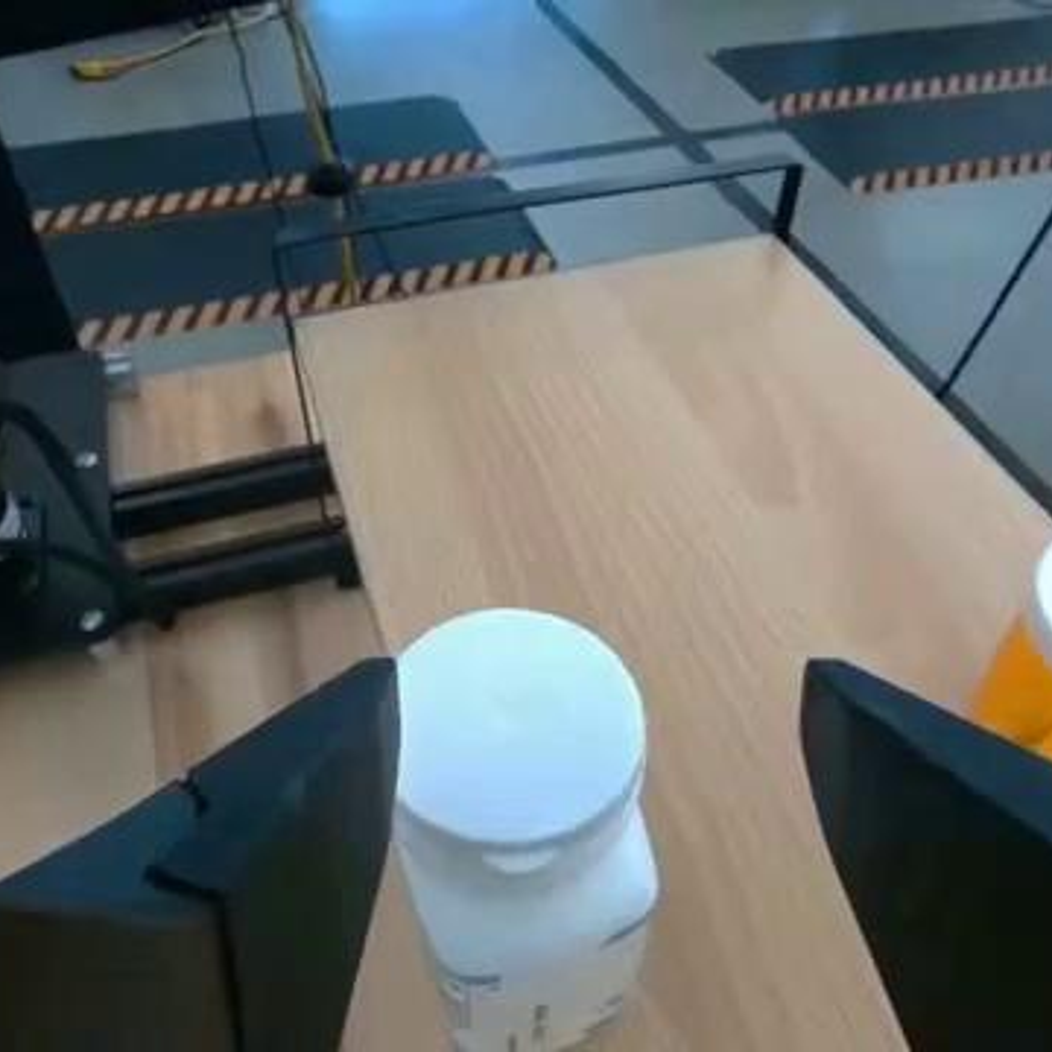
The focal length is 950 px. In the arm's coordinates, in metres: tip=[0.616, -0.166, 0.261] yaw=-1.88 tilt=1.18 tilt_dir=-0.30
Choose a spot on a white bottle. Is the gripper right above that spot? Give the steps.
White bottle: at (518, 822)
Spot straight below the gripper: (601, 824)
Gap right in the image ≈ -0.011 m
Gap up in the image ≈ -0.001 m
Image right, in the arm's axes = (cos(yaw), sin(yaw)) = (cos(-1.88), sin(-1.88)) = (-0.304, -0.953)
Image up, in the arm's axes = (-sin(yaw), cos(yaw)) = (0.953, -0.304)
Move = gap right · image right + gap up · image up = -0.011 · (-0.304, -0.953) + (-0.001) · (0.953, -0.304) = (0.002, 0.011) m
Target = tip + move = (0.616, -0.166) + (0.002, 0.011) = (0.618, -0.155) m
Length of the move = √(0.002² + 0.011²) = 0.011 m
Lined up (within 0.02 m)? 0.011 < 0.02, so yes
